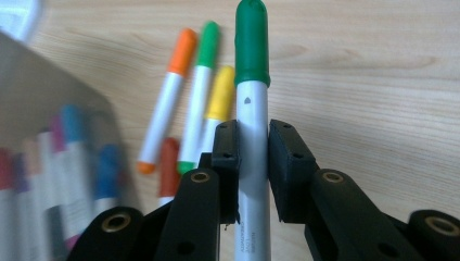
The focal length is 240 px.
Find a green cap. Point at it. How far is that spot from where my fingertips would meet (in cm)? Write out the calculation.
Where the fingertips would meet: pixel (248, 144), depth ~ 11.2 cm
Green cap: pixel (251, 37), depth ~ 10.0 cm
Ahead = object depth - fingertip depth = 10.0 - 11.2 = -1.2 cm
Right of the fingertips ~ 0.0 cm
Down from the fingertips ~ -4.6 cm
Total distance = sqrt(ahead**2 + right**2 + down**2) = sqrt((-1.2)**2 + 0.0**2 + (-4.6)**2) = 4.8 cm
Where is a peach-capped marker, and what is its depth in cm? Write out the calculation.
Pixel: (184, 51)
Opposite edges: (143, 172), (191, 30)
Span in the image = sqrt((191 - 143)**2 + (172 - 30)**2) = 150 px
Actual span ~ 13.4 cm
Distance = focal length * actual span / span in the image = 240 * 13.4 / 150 = 21.4 cm
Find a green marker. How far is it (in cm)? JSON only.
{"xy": [189, 152], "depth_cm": 18.2}
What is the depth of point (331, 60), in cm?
17.7
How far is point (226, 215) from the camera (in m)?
0.081
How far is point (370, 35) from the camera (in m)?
0.173
